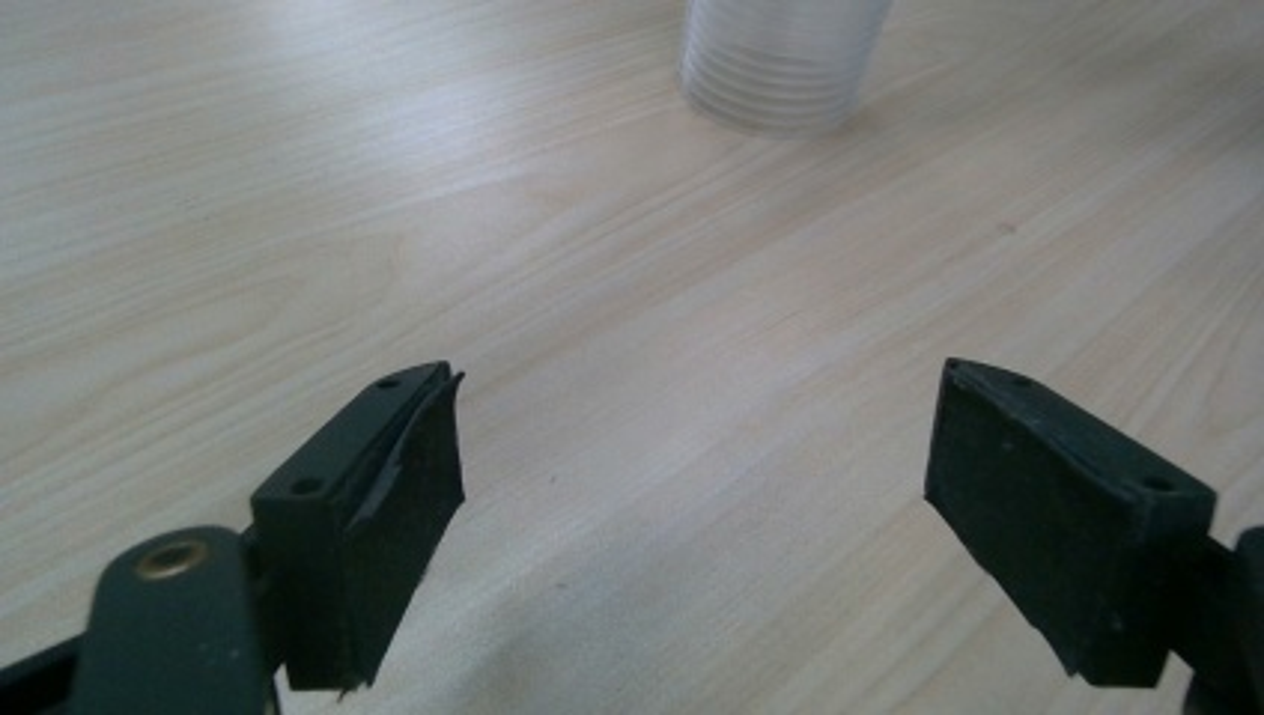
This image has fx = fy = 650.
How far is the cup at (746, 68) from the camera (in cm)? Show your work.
Real size ~ 6.7 cm
Edges: (681, 68), (866, 68)
Apparent size = 866 - 681 = 185 px
Depth = focal length * real size / apparent size = 650 * 6.7 / 185 = 23.5 cm
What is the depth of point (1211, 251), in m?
0.22
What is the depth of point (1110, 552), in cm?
6.6
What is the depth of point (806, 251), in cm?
20.6
